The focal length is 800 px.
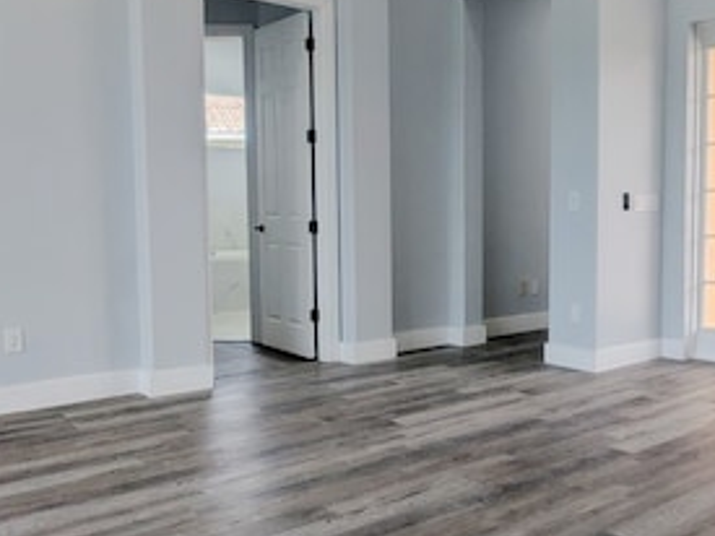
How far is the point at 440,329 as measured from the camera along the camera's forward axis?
629 cm

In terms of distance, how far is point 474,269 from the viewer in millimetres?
6246

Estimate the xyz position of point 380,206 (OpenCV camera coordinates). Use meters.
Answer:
(0.18, -0.43, 5.65)

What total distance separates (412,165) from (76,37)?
239cm

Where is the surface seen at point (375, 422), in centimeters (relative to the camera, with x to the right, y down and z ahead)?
(11, 78, 411)

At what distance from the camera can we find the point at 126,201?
490 cm

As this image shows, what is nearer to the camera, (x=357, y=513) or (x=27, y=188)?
(x=357, y=513)

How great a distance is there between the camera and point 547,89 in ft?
22.6

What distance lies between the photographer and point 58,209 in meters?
4.73

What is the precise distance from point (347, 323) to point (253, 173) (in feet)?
5.15

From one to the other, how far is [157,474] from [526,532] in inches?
63.2

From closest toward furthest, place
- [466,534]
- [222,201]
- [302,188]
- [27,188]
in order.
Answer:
[466,534] → [27,188] → [302,188] → [222,201]

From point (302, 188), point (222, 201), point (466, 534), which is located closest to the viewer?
point (466, 534)

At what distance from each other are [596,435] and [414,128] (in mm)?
3089

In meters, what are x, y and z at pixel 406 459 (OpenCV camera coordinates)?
(0.23, 0.83, 3.50)

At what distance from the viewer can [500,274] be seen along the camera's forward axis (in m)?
6.69

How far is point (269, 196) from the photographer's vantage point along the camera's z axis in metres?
6.29

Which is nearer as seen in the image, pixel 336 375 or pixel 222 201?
pixel 336 375

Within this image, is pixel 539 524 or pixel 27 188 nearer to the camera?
pixel 539 524

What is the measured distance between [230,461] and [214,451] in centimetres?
18

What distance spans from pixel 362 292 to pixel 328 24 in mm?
1831

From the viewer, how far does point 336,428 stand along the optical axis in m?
4.06

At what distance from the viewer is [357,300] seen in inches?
222
